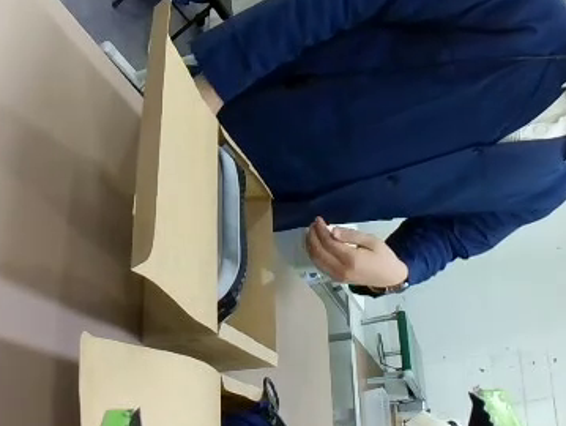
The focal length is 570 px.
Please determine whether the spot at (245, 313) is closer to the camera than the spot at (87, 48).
no
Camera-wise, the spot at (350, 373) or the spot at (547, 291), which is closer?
the spot at (350, 373)
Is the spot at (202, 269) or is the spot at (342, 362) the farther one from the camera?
the spot at (342, 362)
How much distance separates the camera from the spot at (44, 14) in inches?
18.8 inches
